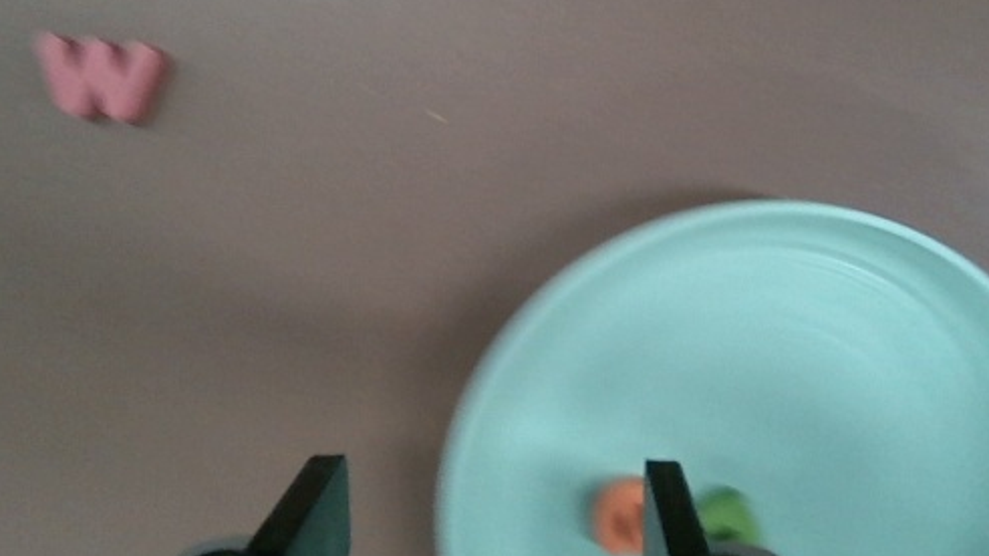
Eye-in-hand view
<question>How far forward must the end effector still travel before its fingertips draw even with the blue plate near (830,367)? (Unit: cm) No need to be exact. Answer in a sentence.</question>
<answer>Projected onto the approach axis, the distance from the fingertips to the blue plate near (830,367) comes to 8 centimetres.</answer>
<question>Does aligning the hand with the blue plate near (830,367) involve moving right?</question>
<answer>Yes.</answer>
